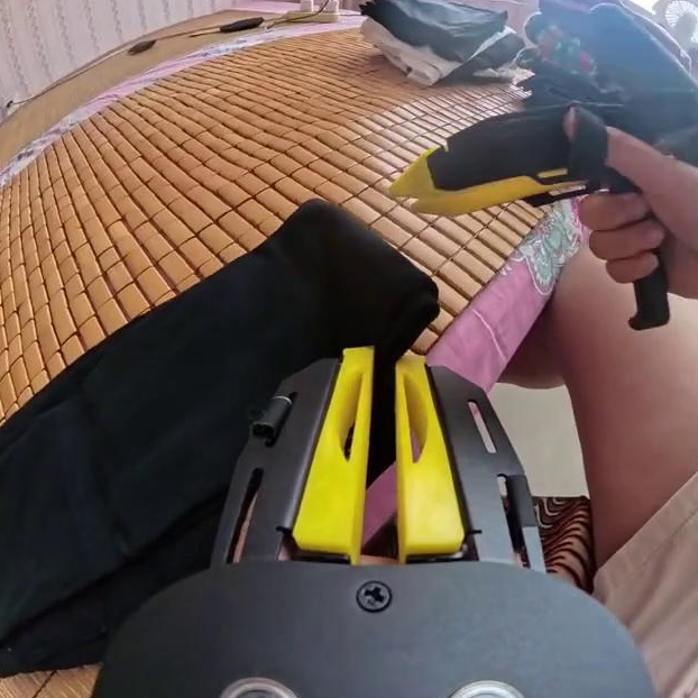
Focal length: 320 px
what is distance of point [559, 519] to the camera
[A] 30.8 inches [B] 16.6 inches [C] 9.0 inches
C

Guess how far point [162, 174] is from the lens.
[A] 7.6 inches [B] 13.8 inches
B

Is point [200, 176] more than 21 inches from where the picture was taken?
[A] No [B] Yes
A

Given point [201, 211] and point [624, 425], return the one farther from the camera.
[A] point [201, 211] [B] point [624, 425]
A

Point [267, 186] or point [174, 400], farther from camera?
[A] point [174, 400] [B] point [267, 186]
B

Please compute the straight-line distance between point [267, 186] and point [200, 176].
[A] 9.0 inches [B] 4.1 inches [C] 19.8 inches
B

